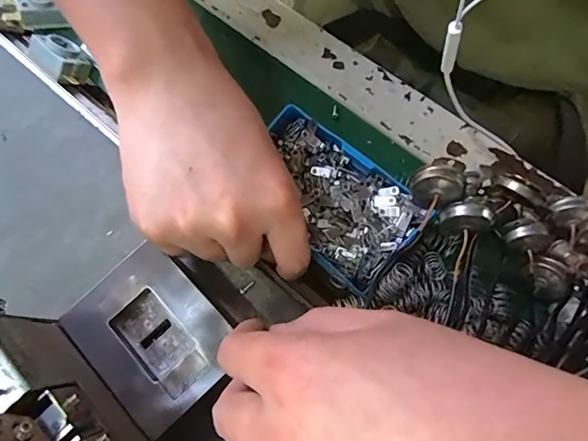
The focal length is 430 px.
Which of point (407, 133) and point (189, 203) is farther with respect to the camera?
point (407, 133)

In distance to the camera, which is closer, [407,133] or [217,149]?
[217,149]

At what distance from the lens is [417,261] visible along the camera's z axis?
27.1 cm

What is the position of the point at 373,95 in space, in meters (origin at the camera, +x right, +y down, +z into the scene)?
(0.054, -0.087, 0.310)

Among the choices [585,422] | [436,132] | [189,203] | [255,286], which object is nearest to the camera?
[585,422]

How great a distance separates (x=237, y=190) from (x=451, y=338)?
0.343 feet

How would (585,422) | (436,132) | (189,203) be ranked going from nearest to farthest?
(585,422)
(189,203)
(436,132)

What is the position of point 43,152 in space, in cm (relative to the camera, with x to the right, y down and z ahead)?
(-16.4, -4.4, 26.4)

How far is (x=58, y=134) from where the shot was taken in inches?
10.58

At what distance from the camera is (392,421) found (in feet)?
0.38

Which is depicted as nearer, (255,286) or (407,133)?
(255,286)

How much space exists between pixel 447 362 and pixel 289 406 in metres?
0.05

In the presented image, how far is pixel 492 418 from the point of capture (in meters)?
0.11

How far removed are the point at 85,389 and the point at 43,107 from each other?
0.19 metres

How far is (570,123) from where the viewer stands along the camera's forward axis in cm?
33.0

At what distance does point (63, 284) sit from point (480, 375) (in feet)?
0.73

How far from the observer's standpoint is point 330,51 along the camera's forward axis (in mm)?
321

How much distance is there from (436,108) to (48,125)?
26.2 cm

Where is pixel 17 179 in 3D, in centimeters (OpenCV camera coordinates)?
(-17.8, -2.7, 25.8)

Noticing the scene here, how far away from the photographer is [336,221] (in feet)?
0.89

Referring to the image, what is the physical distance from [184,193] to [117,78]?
0.06 meters

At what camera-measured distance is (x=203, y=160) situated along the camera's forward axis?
190 mm

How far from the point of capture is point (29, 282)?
0.24 meters
